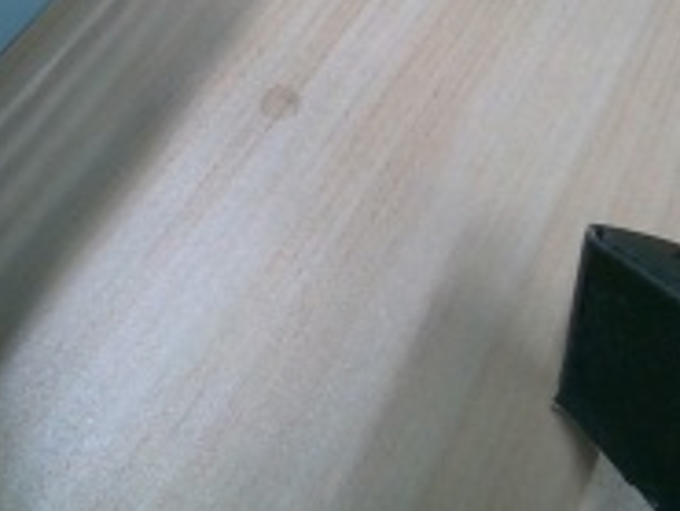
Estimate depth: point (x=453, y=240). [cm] Roughly 11.9cm
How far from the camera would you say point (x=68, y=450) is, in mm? Roughly 94mm
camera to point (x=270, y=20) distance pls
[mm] Roughly 131mm
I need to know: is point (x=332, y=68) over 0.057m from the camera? Yes
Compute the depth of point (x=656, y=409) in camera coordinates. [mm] Roughly 85mm
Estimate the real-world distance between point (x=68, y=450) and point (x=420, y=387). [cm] Roughly 4.6cm
